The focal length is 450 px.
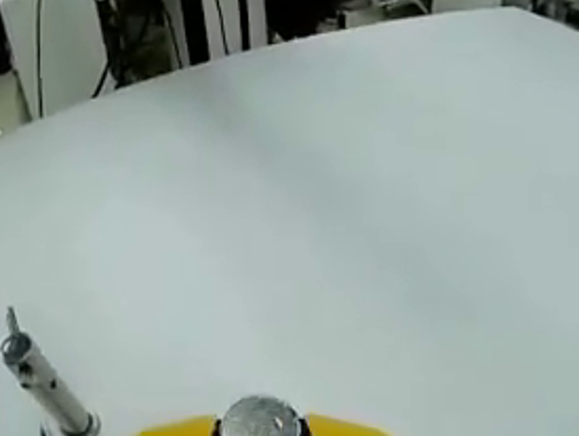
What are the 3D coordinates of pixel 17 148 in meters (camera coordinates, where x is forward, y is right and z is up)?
(0.353, -0.248, 0.066)

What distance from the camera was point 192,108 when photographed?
39.3cm

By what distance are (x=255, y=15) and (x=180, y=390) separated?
207.5 centimetres

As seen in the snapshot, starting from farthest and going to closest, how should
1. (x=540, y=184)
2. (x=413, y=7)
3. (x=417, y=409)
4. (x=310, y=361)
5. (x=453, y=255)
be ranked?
(x=413, y=7) > (x=540, y=184) > (x=453, y=255) > (x=310, y=361) > (x=417, y=409)

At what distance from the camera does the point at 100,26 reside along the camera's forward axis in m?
1.609

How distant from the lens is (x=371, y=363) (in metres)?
0.193

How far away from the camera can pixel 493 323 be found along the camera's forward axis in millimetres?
208

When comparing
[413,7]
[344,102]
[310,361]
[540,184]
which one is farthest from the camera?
[413,7]

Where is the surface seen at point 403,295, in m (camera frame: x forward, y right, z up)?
(0.224, 0.059, -0.040)

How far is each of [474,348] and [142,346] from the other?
16.0 cm

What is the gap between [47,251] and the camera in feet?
0.818

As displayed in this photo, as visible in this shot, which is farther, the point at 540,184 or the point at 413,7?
the point at 413,7

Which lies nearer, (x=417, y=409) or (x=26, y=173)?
(x=417, y=409)

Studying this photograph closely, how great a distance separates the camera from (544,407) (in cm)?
16.9

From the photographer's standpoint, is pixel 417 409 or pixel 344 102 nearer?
pixel 417 409

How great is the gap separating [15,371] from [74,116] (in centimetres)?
33.6

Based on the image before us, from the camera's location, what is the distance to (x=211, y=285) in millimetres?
230

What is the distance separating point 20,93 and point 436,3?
10.065 ft

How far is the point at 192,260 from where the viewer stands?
246 millimetres

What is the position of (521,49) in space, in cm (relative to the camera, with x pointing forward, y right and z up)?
(55.4, 34.2, 24.1)

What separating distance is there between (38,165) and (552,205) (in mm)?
402

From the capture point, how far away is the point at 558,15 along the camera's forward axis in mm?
3083

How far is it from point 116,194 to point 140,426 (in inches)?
6.85
